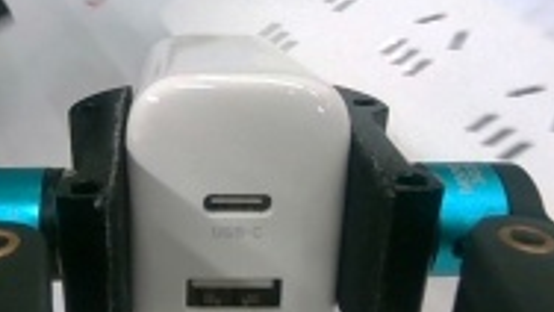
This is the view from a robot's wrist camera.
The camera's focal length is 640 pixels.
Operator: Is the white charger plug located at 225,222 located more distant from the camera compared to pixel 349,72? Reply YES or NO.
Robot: NO
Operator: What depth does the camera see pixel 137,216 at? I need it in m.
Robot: Somewhere near 0.097 m.
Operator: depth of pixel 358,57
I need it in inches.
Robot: The camera is 8.6 in from pixel 358,57.
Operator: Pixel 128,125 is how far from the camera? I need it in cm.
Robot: The camera is 9.5 cm from pixel 128,125.
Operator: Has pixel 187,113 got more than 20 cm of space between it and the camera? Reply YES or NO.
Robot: NO
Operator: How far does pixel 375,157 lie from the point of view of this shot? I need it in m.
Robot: Somewhere near 0.095 m.
